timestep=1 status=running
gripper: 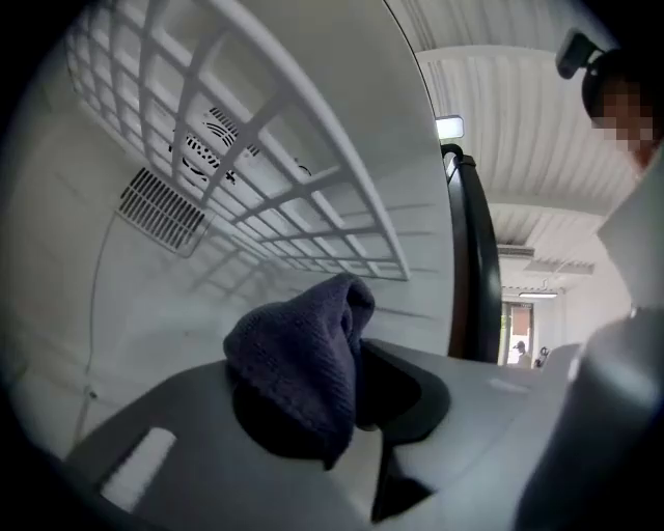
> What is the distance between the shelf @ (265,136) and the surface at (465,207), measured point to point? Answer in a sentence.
Measured point to point, the shelf @ (265,136) and the surface at (465,207) are 0.191m apart.
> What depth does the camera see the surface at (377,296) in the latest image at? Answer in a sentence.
The camera sees the surface at (377,296) in the latest image at a depth of 0.131m.
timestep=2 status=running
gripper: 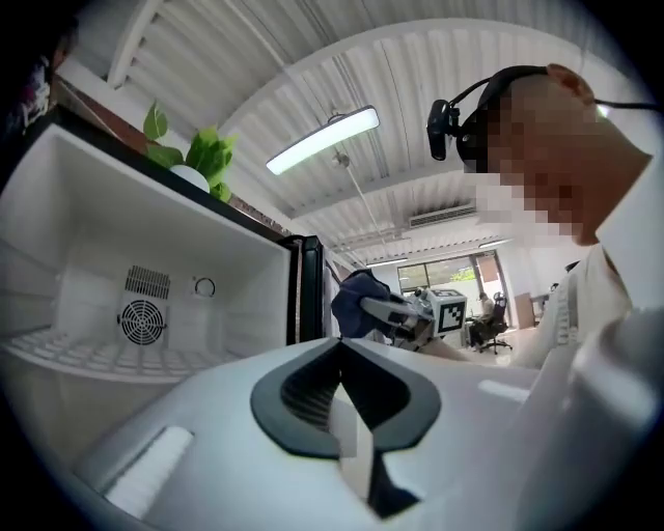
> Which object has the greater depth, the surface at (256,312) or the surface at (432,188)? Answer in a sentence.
Given the surface at (256,312) and the surface at (432,188), the farther one from the lens is the surface at (432,188).
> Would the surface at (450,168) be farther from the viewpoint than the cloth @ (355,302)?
Yes
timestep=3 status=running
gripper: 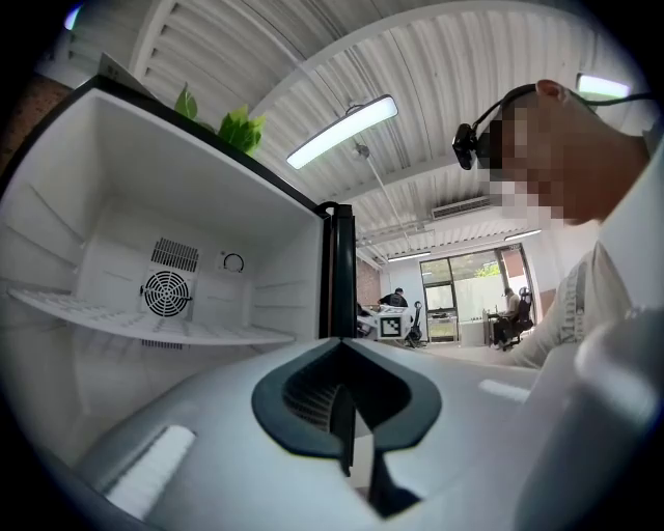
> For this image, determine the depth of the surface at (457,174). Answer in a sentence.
From where the picture was taken, the surface at (457,174) is about 1.835m away.
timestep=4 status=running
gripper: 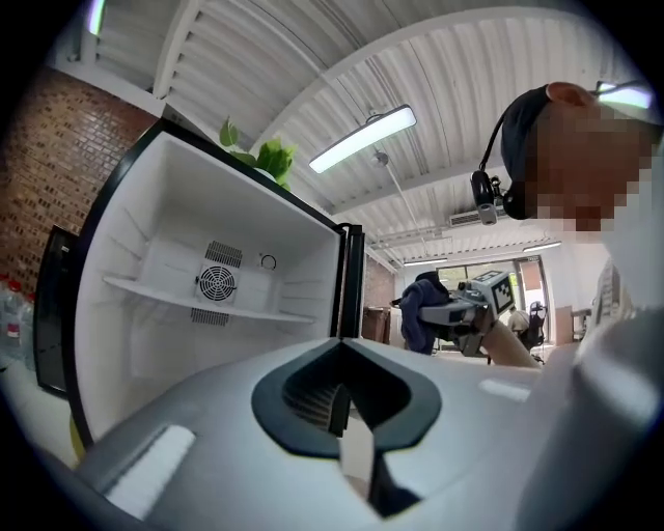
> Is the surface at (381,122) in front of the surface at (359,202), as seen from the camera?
Yes
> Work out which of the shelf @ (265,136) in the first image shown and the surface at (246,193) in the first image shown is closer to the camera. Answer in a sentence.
The shelf @ (265,136) in the first image shown and the surface at (246,193) in the first image shown differ in depth, and the closer of them is the shelf @ (265,136) in the first image shown.
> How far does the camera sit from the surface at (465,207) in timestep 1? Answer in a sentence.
The camera depth at the surface at (465,207) in timestep 1 is 0.139m.
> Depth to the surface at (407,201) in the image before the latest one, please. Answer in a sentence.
Seen from the camera, the surface at (407,201) in the image before the latest one lies at a depth of 2.560m.
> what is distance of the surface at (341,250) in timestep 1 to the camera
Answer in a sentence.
The distance from the camera to the surface at (341,250) in timestep 1 is 0.179m.
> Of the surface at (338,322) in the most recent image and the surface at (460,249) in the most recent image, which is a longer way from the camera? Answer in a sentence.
Measured from the camera, the farther of the surface at (338,322) in the most recent image and the surface at (460,249) in the most recent image is the surface at (460,249) in the most recent image.
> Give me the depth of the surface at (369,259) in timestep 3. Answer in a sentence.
Looking through the camera, the surface at (369,259) in timestep 3 is about 4.128m away.
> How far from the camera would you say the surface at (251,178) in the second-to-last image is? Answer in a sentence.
The surface at (251,178) in the second-to-last image appears at a camera distance of 0.170m.
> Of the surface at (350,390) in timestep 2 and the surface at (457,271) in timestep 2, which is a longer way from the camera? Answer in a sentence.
Comparing the surface at (457,271) in timestep 2 and the surface at (350,390) in timestep 2, the more distant object is the surface at (457,271) in timestep 2.
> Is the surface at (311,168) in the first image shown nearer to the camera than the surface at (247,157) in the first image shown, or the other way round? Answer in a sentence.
Of the surface at (247,157) in the first image shown and the surface at (311,168) in the first image shown, the shallower in depth is the surface at (247,157) in the first image shown.
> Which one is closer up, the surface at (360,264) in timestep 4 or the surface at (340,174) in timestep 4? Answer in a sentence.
Of the two, the surface at (360,264) in timestep 4 and the surface at (340,174) in timestep 4, the one nearest the camera is the surface at (360,264) in timestep 4.
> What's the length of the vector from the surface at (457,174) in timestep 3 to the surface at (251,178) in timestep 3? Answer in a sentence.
The distance from the surface at (457,174) in timestep 3 to the surface at (251,178) in timestep 3 is 2.811m.
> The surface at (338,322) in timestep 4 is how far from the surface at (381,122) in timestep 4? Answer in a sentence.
The surface at (381,122) in timestep 4 and the surface at (338,322) in timestep 4 are 1.533m apart.
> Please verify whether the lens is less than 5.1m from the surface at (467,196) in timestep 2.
Yes
